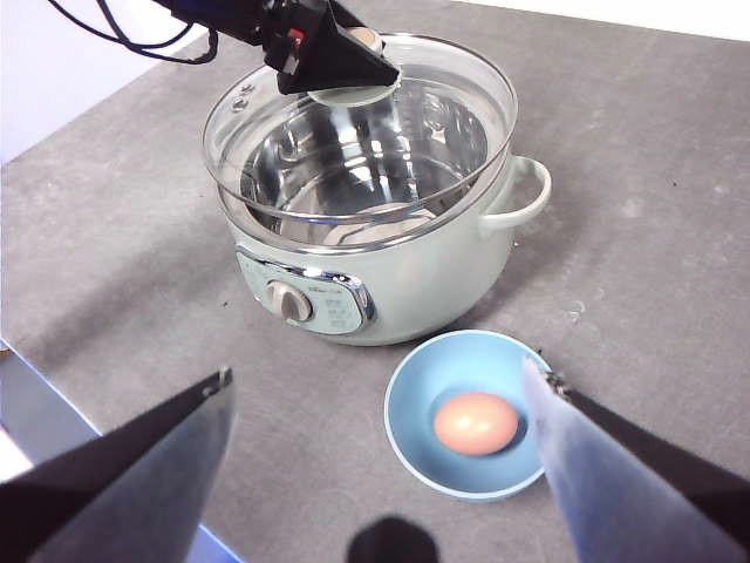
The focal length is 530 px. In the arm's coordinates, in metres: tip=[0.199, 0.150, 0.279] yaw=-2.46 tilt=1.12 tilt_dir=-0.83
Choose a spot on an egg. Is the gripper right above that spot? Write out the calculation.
Egg: pixel (477, 424)
Going straight down, the gripper lands: below the image
Offset right in the image ~ 0.039 m
Offset up in the image ~ 0.102 m
Image right, in the arm's axes = (cos(yaw), sin(yaw)) = (cos(-2.46), sin(-2.46)) = (-0.777, -0.630)
Image up, in the arm's axes = (-sin(yaw), cos(yaw)) = (0.630, -0.777)
Move = offset right * image right + offset up * image up = 0.039 * (-0.777, -0.630) + 0.102 * (0.630, -0.777) = (0.034, -0.104) m
New position = tip + move = (0.199, 0.150) + (0.034, -0.104) = (0.233, 0.046) m
Distance to move = sqrt(0.034**2 + (-0.104)**2) = 0.109 m
Lined up (within 0.02 m)? 0.109 >= 0.02, so no
